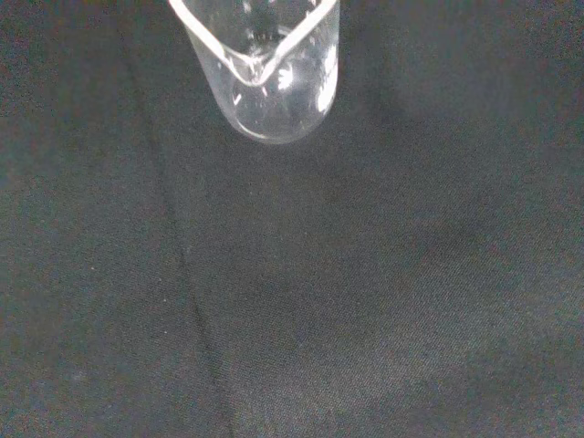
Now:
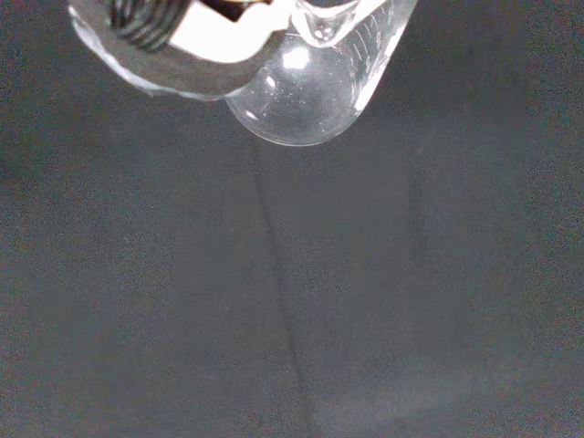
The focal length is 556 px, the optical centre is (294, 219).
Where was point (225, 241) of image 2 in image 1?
[89, 175]
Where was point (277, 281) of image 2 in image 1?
[172, 223]
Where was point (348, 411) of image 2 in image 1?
[293, 406]
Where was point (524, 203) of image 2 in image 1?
[557, 36]
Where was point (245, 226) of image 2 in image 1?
[116, 148]
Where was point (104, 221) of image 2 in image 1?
out of view
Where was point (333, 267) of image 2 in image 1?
[256, 189]
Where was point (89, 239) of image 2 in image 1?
out of view
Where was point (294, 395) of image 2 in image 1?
[209, 391]
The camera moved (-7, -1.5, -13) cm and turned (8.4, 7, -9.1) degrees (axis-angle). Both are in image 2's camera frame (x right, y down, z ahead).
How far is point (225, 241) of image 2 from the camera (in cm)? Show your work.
Same point in image 1: (89, 175)
Lens distortion: small
Without the rotation = (89, 175) rotated by (-8.4, -7, 9.1) degrees = (13, 217)
Shift in x = 13 - 225 = -212 px
Pixels from centre = 13 - 294 = -281 px
Depth = (focal length * move right - pixels from centre * move ahead) / shift = (556 * (-7) - (-281) * (-13)) / (-212) = (-3892 - 3653) / (-212) = -7545 / (-212) = 35.6 cm
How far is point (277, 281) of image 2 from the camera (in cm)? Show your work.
Same point in image 1: (172, 223)
Lens distortion: small
Without the rotation = (172, 223) rotated by (-8.4, -7, 9.1) degrees = (91, 281)
Shift in x = 91 - 277 = -186 px
Pixels from centre = 91 - 294 = -203 px
Depth = (focal length * move right - pixels from centre * move ahead) / shift = (556 * (-7) - (-203) * (-13)) / (-186) = (-3892 - 2639) / (-186) = -6531 / (-186) = 35.1 cm
